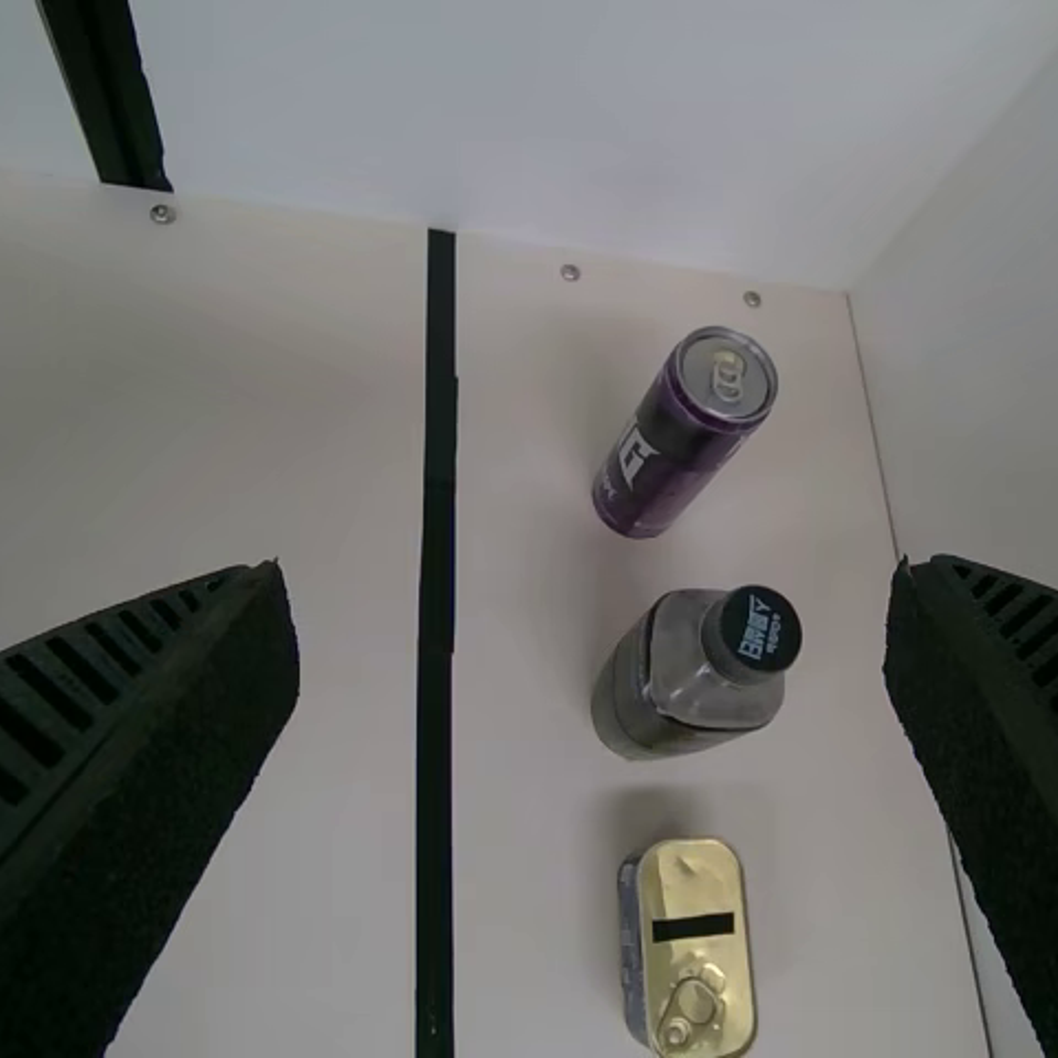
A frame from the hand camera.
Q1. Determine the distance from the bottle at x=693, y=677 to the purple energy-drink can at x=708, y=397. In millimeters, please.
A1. It comes to 134 millimeters.

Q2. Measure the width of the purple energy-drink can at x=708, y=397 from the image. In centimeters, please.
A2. It's about 5.2 centimeters across.

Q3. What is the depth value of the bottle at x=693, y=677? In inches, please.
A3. 14.9 inches, roughly.

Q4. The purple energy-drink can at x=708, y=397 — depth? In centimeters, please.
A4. I'd say 41.7 centimeters.

